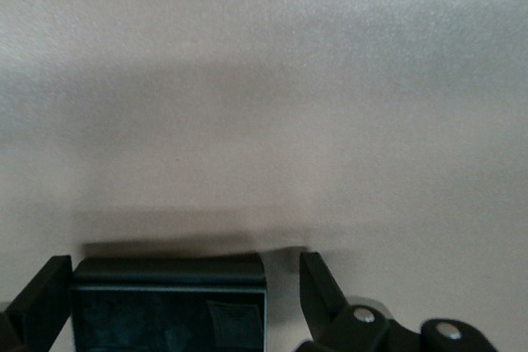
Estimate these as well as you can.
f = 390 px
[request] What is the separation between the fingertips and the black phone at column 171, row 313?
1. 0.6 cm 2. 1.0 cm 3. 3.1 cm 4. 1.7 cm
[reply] 3
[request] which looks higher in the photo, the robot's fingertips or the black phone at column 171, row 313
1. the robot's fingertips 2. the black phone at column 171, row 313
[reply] 1
